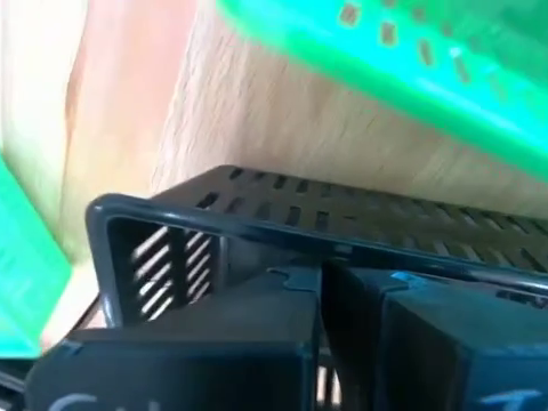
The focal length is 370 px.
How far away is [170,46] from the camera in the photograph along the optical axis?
16.1cm

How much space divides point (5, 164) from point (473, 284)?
227 millimetres

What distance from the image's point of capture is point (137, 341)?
0.118 ft

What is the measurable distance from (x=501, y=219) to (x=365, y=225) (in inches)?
2.63

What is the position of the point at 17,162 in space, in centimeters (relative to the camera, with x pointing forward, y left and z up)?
(20.1, 13.8, 2.3)

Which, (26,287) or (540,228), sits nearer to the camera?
(540,228)

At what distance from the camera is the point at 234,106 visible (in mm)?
157

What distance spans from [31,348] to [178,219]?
0.156 meters

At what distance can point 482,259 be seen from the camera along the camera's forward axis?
95 millimetres

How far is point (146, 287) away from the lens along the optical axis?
0.115 metres

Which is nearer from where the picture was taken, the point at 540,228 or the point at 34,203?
the point at 540,228

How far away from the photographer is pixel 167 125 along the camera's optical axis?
174mm

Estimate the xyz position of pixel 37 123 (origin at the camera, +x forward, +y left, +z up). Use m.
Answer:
(0.192, 0.122, 0.042)

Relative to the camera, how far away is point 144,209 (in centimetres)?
9.4

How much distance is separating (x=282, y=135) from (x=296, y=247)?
71 mm

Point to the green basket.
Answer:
(451, 69)

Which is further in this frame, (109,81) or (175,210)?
(109,81)

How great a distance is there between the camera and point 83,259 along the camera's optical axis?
234 mm
